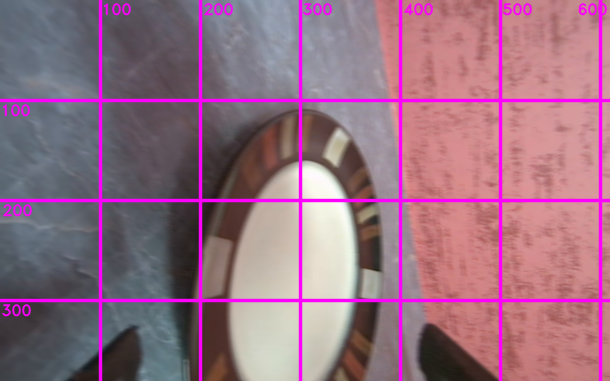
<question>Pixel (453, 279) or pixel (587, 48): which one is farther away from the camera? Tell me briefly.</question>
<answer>Probably pixel (453, 279).</answer>
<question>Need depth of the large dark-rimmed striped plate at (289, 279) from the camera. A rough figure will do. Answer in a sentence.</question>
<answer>It's 19 centimeters away.</answer>
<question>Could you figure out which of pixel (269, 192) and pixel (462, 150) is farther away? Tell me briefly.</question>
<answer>pixel (462, 150)</answer>
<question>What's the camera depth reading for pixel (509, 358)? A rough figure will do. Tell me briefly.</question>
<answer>Approximately 54 centimeters.</answer>
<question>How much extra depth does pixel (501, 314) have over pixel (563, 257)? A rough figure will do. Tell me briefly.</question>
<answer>Around 9 centimeters, I think.</answer>
